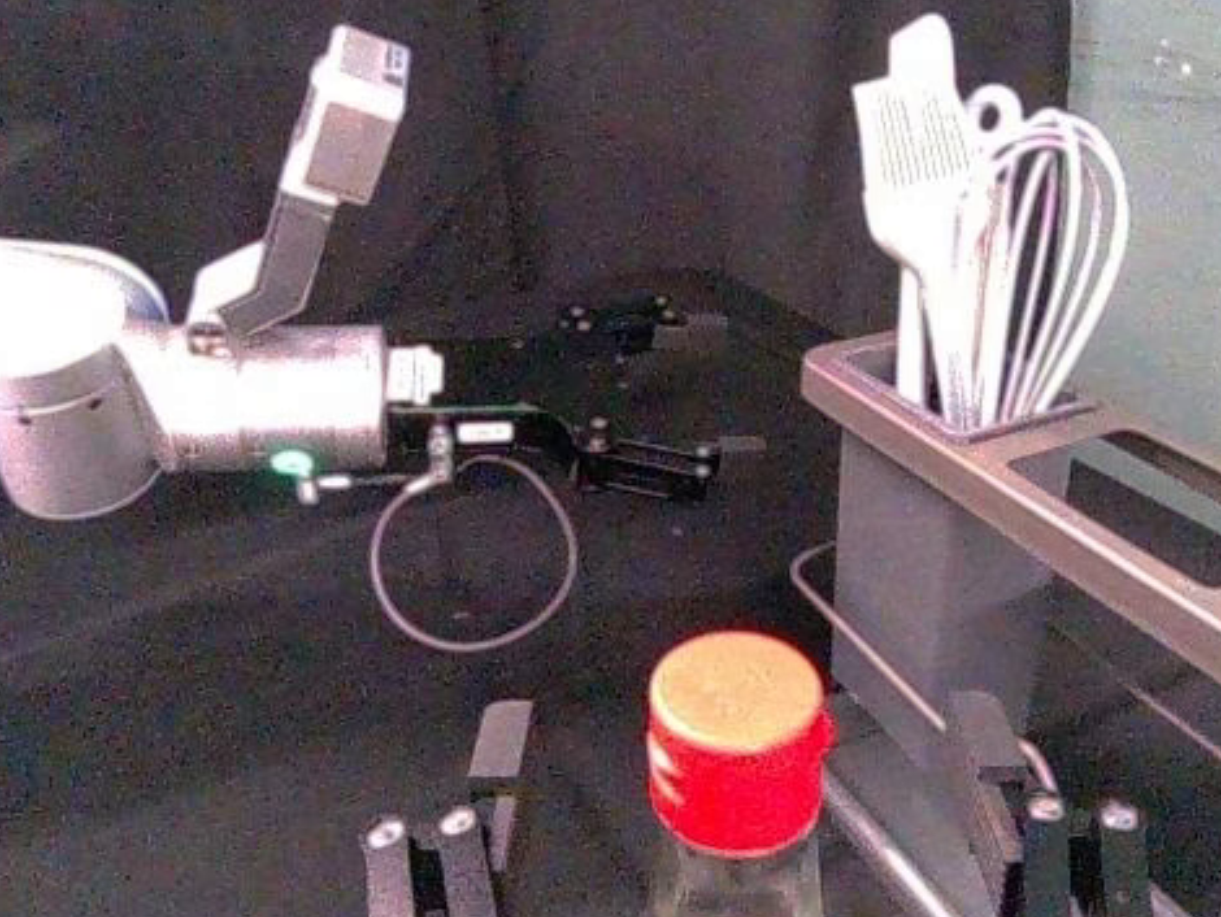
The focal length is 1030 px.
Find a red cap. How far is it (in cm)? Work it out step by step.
Pixel: (739, 726)
Edges: (740, 632), (740, 855)
Size in the image = 855 - 632 = 223 px
True size ≈ 3.6 cm
Distance = focal length · true size / size in the image = 1030 · 3.6 / 223 = 16.6 cm
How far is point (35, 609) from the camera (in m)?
0.478
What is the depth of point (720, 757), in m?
0.158
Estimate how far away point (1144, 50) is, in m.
0.822
